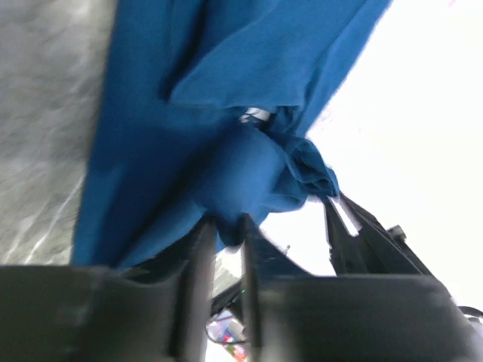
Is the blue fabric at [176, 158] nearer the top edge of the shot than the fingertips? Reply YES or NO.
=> YES
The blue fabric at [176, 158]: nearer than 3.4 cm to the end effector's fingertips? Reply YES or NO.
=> NO
